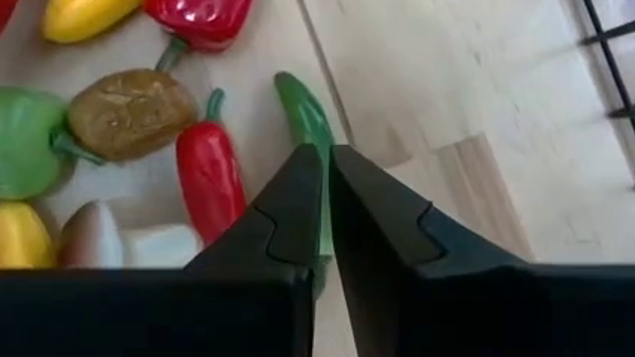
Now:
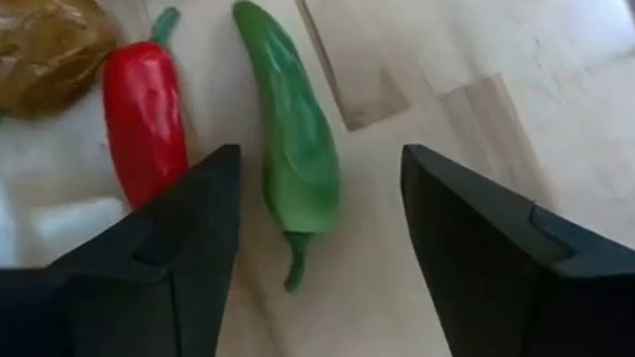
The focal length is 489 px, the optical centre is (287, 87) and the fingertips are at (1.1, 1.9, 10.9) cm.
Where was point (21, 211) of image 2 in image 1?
[121, 231]
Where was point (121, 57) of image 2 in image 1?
[192, 133]
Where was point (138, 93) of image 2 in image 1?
[205, 161]
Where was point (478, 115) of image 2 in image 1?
[466, 166]
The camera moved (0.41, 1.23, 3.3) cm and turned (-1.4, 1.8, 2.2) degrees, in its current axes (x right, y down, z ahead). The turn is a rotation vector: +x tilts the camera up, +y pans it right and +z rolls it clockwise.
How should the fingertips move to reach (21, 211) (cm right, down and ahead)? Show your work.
Same point in image 1: (121, 231)
Lens distortion: small
Without the rotation = (121, 231) rotated by (1.4, -1.8, -2.2) degrees = (110, 226)
Shift in x = 110 - 21 = 89 px
Pixels from centre = 110 - 287 = -177 px
Depth = (focal length · move right - pixels from centre · move ahead) / shift = (489 · 0.41 - (-177) · 3.3) / 89 = (200.49 - (-584.1)) / 89 = 784.59 / 89 = 8.8 cm
Right of the camera = (x - centre x) · depth / focal length = (21 - 287) · 8.8 / 489 = -4.8 cm
Down from the camera = (y - centre y) · depth / focal length = (211 - 87) · 8.8 / 489 = 2.2 cm
From the fingertips = (right, down, depth) - fingertips = (-4.8, 2.2, 8.8) - (1.1, 1.9, 10.9) = (-5.9, 0.3, -2.1) cm
Between the fingers? no
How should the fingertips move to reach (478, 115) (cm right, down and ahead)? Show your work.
Same point in image 1: (466, 166)
Lens distortion: small
Without the rotation = (466, 166) rotated by (1.4, -1.8, -2.2) degrees = (451, 146)
Shift in y = 146 - 115 = 31 px
Pixels from centre = 146 - 87 = 59 px
Depth = (focal length · move down - pixels from centre · move ahead) / shift = (489 · 1.23 - 59 · 3.3) / 31 = (601.47 - 194.7) / 31 = 406.77 / 31 = 13.1 cm
Right of the camera = (x - centre x) · depth / focal length = (478 - 287) · 13.1 / 489 = 5.1 cm
Down from the camera = (y - centre y) · depth / focal length = (115 - 87) · 13.1 / 489 = 0.8 cm
From the fingertips = (right, down, depth) - fingertips = (5.1, 0.8, 13.1) - (1.1, 1.9, 10.9) = (4.0, -1.1, 2.2) cm
Between the fingers? no
